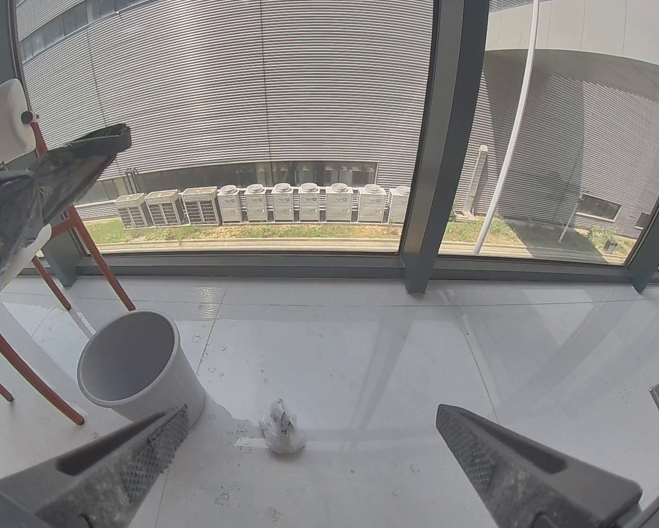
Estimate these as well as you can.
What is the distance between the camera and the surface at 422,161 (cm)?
Measured from the camera, the surface at 422,161 is 76.5 cm away.
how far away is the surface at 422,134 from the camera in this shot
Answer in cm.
Looking through the camera, the surface at 422,134 is about 74.2 cm away.
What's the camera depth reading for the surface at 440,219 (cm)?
The estimated depth of the surface at 440,219 from the camera is 73.7 cm.
